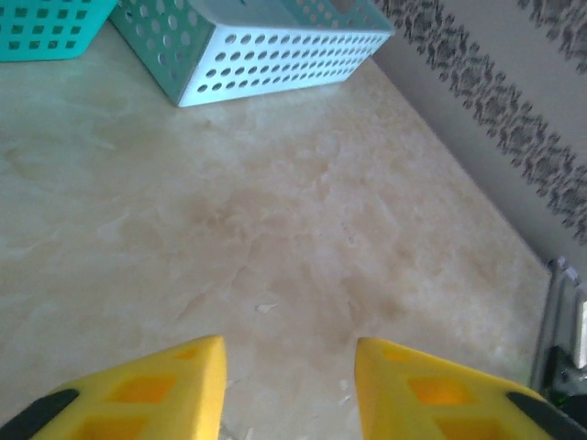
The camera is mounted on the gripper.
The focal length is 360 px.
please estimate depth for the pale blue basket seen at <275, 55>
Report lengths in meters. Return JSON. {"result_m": 0.293}
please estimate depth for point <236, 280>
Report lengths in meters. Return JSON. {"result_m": 0.231}
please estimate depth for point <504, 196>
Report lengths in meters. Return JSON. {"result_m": 0.589}
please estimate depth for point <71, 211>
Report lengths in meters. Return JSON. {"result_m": 0.197}
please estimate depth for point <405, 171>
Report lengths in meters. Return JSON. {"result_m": 0.434}
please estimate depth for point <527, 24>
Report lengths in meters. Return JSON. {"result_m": 0.499}
